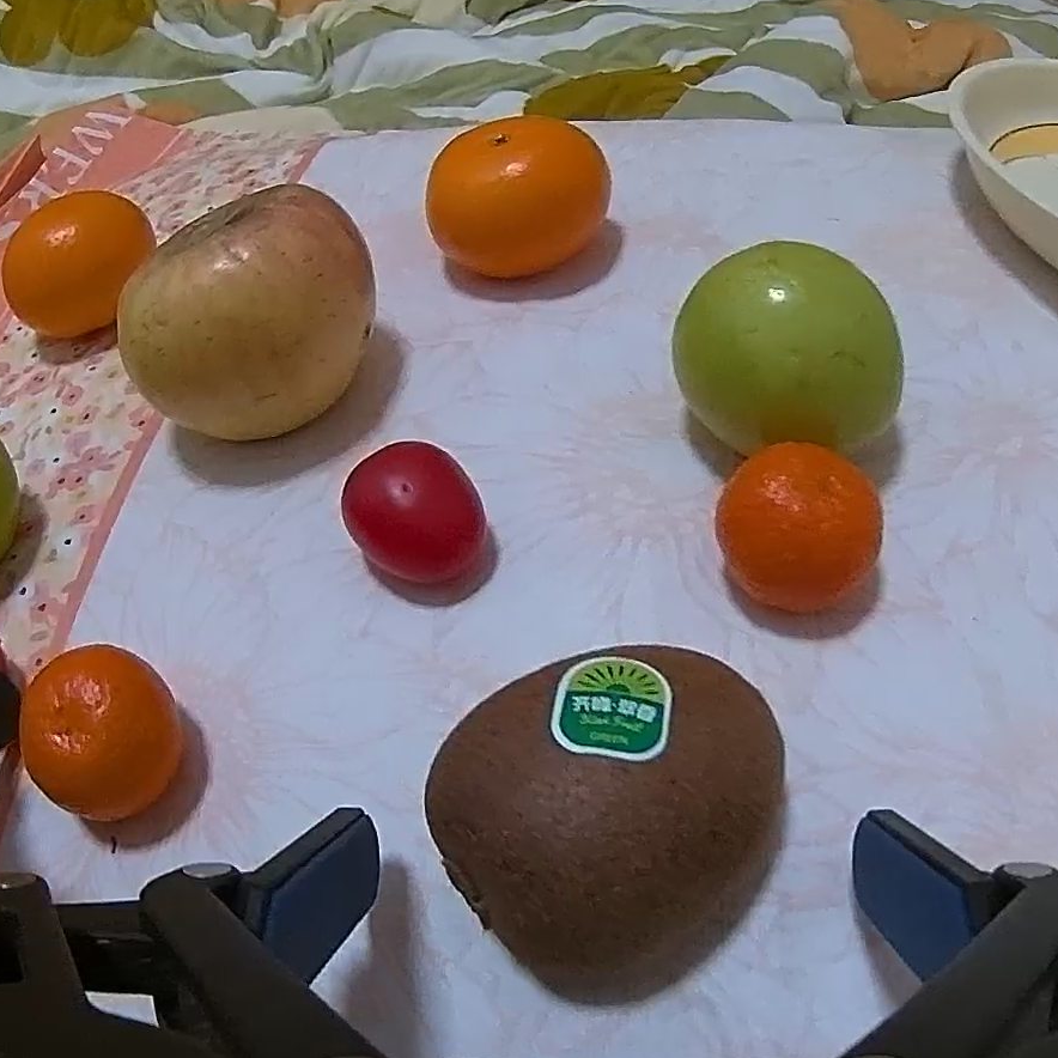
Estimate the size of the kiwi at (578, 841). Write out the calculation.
True size ≈ 6.1 cm
Edge pixels: (486, 929), (748, 682)
Size in pixels = √((748 − 486)² + (929 − 682)²) = 360 px
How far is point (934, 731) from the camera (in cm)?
17.8
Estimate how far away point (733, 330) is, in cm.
19.0
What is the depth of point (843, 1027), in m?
0.145
